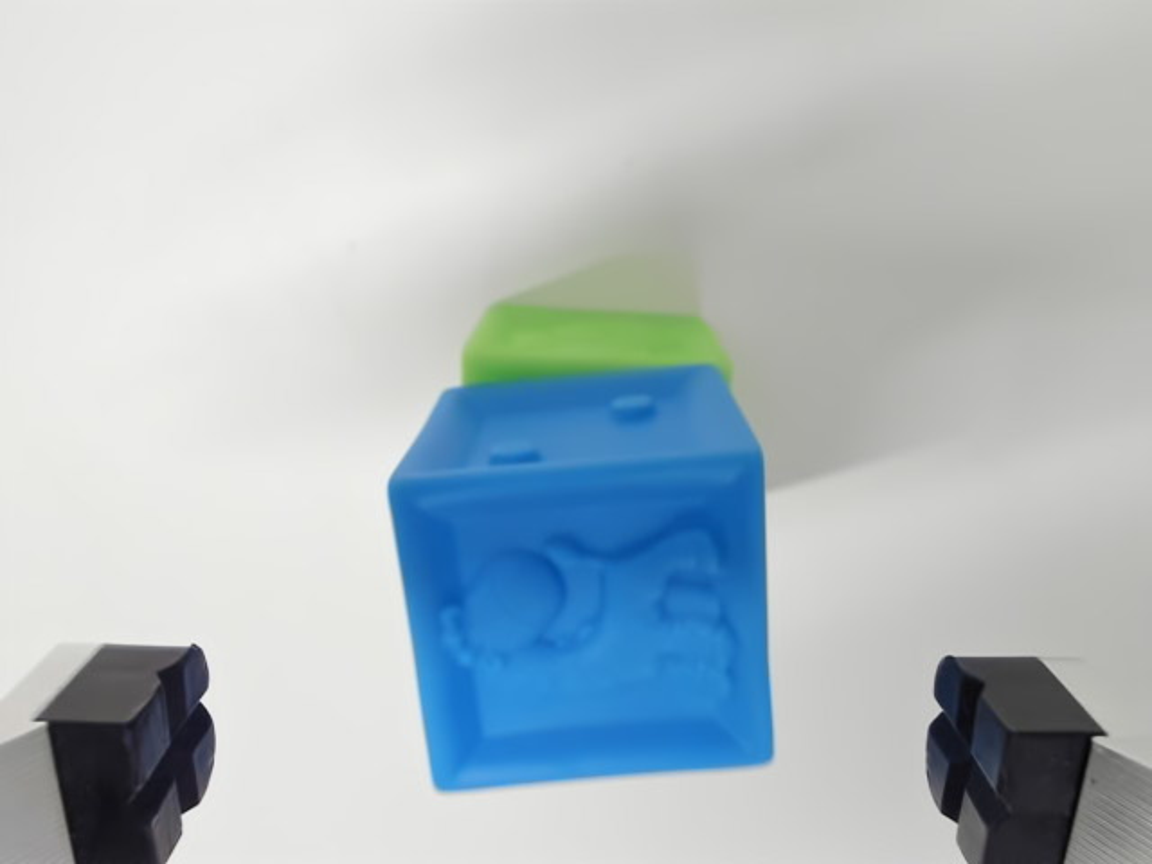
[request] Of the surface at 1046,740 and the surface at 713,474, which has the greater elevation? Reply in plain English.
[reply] The one that's higher is the surface at 1046,740.
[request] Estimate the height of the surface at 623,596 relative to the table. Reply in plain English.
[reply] Relative to the table, the height of the surface at 623,596 is 0.102 m.
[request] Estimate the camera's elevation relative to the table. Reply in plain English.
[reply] The camera is 0.226 m above the table.
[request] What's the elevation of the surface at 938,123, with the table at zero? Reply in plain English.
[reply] The surface at 938,123 is 0.000 m above the table.
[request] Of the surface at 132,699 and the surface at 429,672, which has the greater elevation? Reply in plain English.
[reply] Of the surface at 132,699 and the surface at 429,672, the surface at 132,699 is higher.
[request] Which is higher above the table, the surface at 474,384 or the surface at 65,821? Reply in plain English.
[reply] The one that's higher is the surface at 65,821.
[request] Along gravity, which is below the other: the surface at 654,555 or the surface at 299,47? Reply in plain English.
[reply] The one that's lower is the surface at 299,47.
